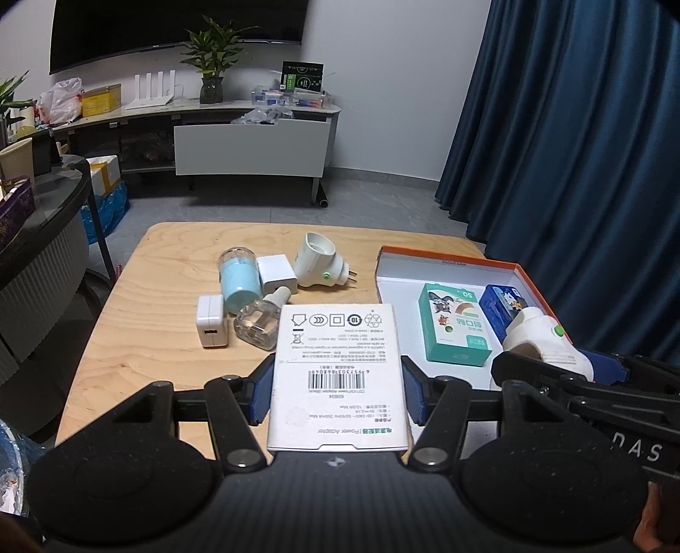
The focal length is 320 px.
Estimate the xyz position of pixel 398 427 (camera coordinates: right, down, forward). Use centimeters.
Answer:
(2.3, 5.2, 11.4)

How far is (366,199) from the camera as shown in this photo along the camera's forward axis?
1.554m

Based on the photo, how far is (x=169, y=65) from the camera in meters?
1.061

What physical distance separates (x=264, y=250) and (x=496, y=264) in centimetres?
33.9

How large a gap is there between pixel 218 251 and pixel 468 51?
5.524ft

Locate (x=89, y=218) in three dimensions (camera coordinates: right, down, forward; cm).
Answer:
(-93.8, -27.7, 90.1)

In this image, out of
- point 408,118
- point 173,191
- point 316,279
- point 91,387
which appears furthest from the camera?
point 408,118

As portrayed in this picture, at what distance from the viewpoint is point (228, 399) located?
0.087 m

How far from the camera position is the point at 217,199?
1.325m

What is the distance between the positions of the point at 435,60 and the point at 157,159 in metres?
1.445

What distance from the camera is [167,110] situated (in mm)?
992

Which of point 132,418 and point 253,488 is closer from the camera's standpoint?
point 253,488

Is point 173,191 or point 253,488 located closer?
point 253,488

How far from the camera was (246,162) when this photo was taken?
1101mm

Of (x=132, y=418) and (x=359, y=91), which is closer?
(x=132, y=418)

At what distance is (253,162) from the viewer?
1.105 metres

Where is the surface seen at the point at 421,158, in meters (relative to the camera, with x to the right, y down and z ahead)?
(0.481, -0.771, 1.671)

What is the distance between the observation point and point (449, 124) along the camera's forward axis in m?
1.525

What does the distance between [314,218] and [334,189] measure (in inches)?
13.82

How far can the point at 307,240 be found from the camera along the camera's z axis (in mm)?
356

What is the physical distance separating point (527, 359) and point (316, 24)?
1641mm

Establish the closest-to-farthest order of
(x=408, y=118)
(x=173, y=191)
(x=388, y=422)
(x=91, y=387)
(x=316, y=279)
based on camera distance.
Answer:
1. (x=388, y=422)
2. (x=91, y=387)
3. (x=316, y=279)
4. (x=173, y=191)
5. (x=408, y=118)

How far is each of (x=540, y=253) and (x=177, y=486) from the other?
130.6 cm
